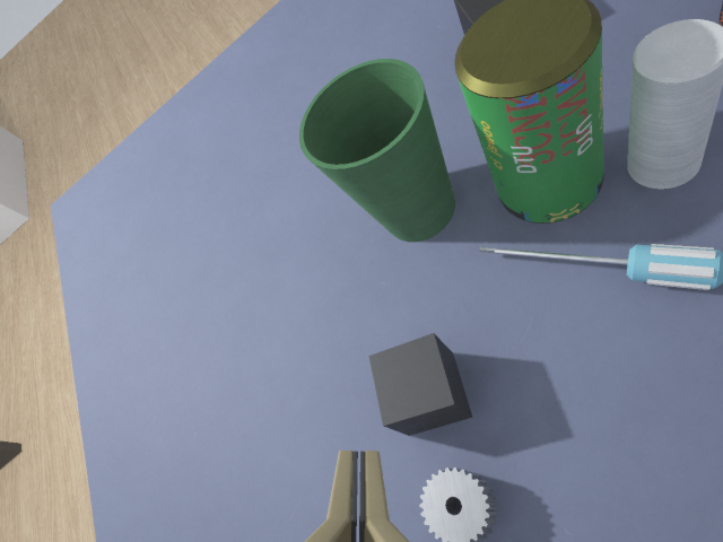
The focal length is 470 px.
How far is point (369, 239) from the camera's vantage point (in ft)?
1.183

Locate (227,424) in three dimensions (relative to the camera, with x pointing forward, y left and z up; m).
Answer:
(0.345, 0.099, -0.113)

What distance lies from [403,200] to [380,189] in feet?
0.072

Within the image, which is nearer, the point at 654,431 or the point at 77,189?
the point at 654,431

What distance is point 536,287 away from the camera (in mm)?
289

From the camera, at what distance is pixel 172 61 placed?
238.1 centimetres

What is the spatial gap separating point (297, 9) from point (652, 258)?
1.594 feet

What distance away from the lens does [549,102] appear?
0.692 feet

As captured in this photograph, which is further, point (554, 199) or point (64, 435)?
point (64, 435)

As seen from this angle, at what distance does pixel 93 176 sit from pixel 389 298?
1.537 feet

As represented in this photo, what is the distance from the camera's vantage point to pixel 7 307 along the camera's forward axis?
6.760ft

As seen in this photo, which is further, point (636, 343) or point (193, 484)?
point (193, 484)

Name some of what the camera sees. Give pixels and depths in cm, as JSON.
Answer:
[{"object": "cylinder", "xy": [673, 101], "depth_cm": 22.1}, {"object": "block", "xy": [419, 386], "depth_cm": 25.2}, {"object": "gear", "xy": [446, 506], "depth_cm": 24.1}, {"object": "screwdriver", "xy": [654, 264], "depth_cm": 24.6}, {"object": "can", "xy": [538, 103], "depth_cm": 21.1}, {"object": "cup", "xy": [368, 125], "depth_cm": 31.6}]

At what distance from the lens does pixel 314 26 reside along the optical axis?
52.0cm

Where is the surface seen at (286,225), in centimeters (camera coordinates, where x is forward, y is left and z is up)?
(40.7, 6.5, 4.0)

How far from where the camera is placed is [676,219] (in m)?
0.271

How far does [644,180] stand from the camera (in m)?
0.281

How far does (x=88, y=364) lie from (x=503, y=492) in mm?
387
